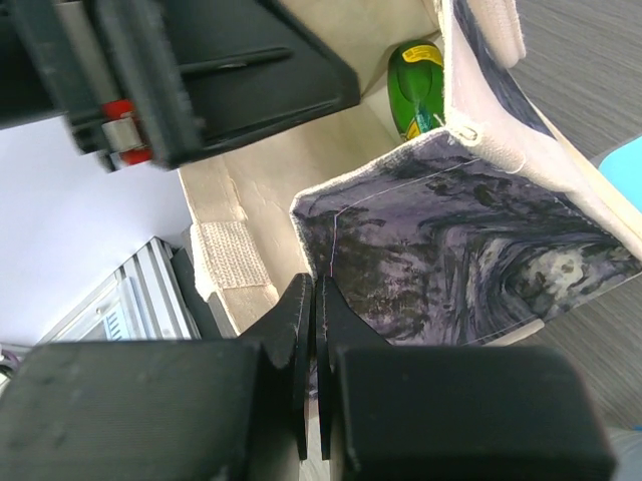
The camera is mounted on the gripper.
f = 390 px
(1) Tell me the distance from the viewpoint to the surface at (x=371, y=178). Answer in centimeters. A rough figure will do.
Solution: 13 cm
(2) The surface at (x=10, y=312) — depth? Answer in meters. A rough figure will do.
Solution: 0.56 m
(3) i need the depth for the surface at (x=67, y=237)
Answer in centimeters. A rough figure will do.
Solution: 53 cm
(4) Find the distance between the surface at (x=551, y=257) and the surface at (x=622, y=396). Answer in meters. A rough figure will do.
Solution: 0.11 m
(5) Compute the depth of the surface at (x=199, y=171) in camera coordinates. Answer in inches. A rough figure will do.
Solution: 9 in
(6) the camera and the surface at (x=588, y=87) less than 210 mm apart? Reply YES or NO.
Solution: NO
